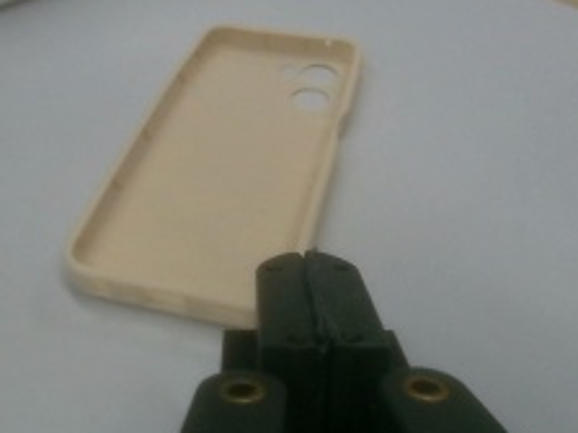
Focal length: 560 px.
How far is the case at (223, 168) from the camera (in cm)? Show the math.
True span ≈ 8.5 cm
Opposite edges: (129, 143), (323, 196)
Span in pixels = √((323 - 129)² + (196 - 143)²) = 201 px
Depth = focal length × true span / span in pixels = 560 × 8.5 / 201 = 23.7 cm
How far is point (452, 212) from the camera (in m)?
0.217
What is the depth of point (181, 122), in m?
0.253
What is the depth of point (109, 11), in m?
0.318
